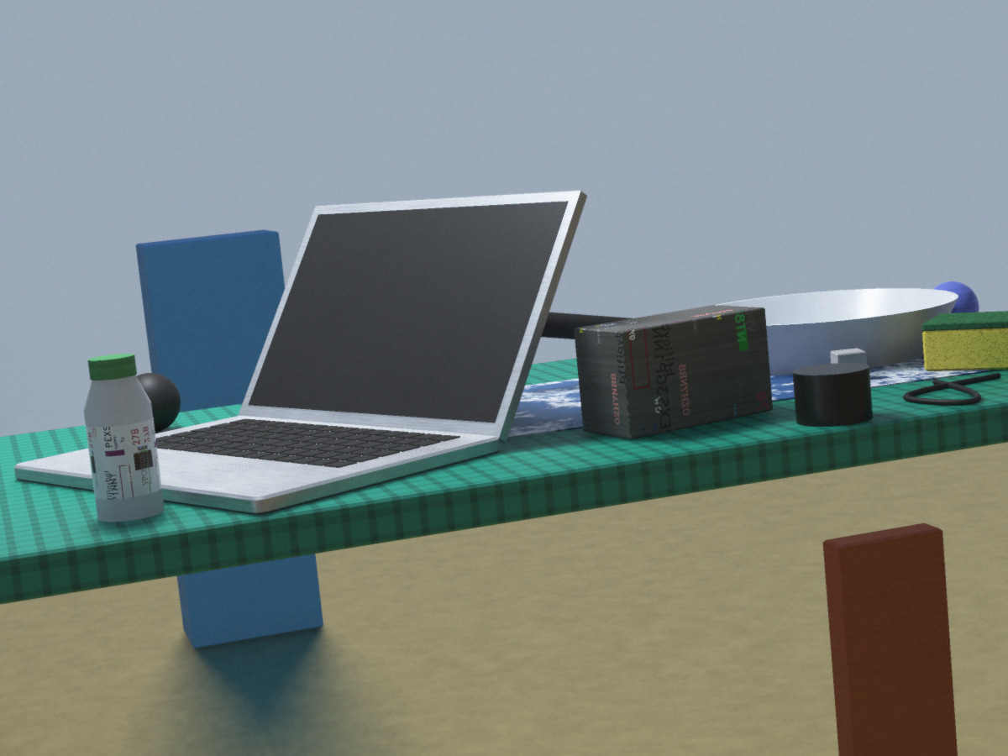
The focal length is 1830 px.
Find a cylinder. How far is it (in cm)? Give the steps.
Position in the image: (832, 395)
Endpoints: (795, 397), (870, 392)
Apparent size = sqrt((870 - 795)^2 + (397 - 392)^2) = 75 px
True size ≈ 5.2 cm
Distance from the camera = focal length * true size / apparent size = 1830 * 5.2 / 75 = 126.9 cm
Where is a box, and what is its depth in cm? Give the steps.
Position in the image: (673, 370)
Endpoints: (579, 387), (768, 356)
Apparent size = sqrt((768 - 579)^2 + (387 - 356)^2) = 192 px
True size ≈ 14.2 cm
Distance from the camera = focal length * true size / apparent size = 1830 * 14.2 / 192 = 135.3 cm
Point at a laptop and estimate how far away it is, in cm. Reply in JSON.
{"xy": [376, 354], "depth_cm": 143.1}
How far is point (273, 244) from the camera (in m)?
4.36
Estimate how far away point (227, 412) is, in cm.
164.2
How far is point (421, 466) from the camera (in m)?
1.25
